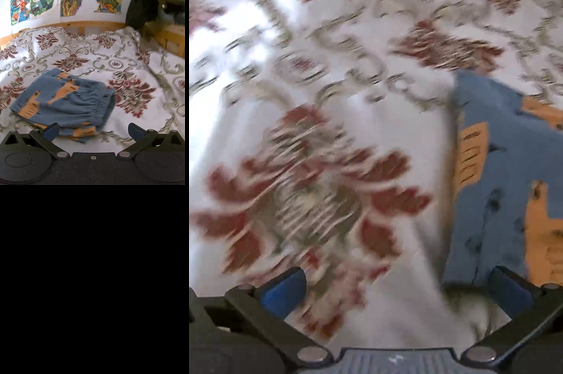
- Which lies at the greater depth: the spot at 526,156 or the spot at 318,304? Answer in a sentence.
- Of the spot at 526,156 and the spot at 318,304, the more distant from the viewpoint is the spot at 526,156.
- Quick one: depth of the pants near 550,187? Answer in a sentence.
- In this image, the depth of the pants near 550,187 is roughly 17.5 cm.
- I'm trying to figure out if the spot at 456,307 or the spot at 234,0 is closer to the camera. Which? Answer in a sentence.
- Depth-wise, of the spot at 456,307 and the spot at 234,0, the nearer is the spot at 456,307.
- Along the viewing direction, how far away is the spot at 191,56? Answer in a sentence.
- In this image, the depth of the spot at 191,56 is roughly 23.0 cm.
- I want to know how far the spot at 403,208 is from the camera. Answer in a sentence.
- Seen from the camera, the spot at 403,208 lies at a depth of 18.9 cm.
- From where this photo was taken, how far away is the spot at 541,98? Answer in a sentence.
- The spot at 541,98 appears at a camera distance of 29.6 cm.
